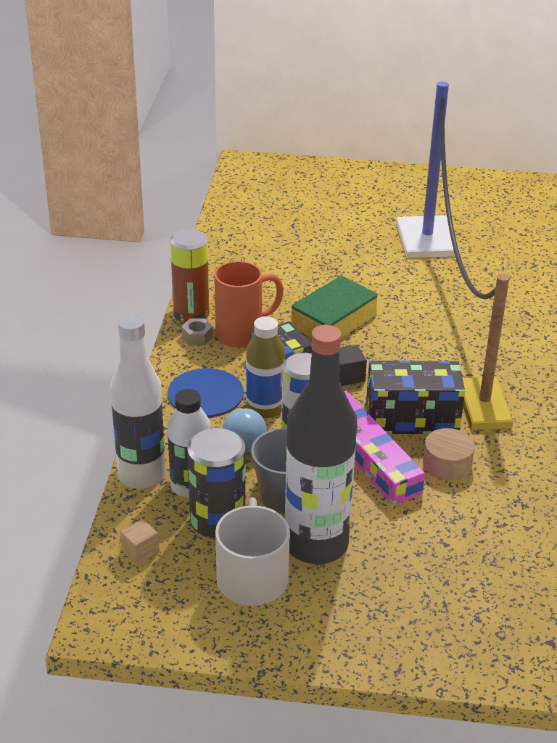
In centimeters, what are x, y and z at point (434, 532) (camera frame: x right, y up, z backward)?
(18.6, -19.1, -146.0)

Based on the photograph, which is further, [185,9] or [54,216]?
[185,9]

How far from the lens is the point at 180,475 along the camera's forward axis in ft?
4.861

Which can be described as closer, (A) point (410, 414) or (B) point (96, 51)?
(A) point (410, 414)

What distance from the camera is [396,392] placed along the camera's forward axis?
5.114 feet

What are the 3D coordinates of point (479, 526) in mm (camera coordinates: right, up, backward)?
(241, -185, -1469)

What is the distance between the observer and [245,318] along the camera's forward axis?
1.719 metres

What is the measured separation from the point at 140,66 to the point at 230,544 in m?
2.855

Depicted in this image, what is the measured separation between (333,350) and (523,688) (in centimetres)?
40.6

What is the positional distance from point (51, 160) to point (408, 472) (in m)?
2.152

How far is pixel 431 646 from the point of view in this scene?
132.3cm

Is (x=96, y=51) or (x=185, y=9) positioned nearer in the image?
(x=96, y=51)

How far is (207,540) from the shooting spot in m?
1.443

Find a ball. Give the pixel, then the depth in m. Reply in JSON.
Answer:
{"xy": [246, 425], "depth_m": 1.531}

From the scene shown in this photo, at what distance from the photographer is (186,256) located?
5.629 feet

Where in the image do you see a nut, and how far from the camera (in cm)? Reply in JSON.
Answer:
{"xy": [196, 331], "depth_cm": 174.1}

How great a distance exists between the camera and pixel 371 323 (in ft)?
5.906

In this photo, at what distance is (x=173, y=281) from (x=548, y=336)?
1.800ft

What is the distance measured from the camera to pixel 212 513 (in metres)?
1.415
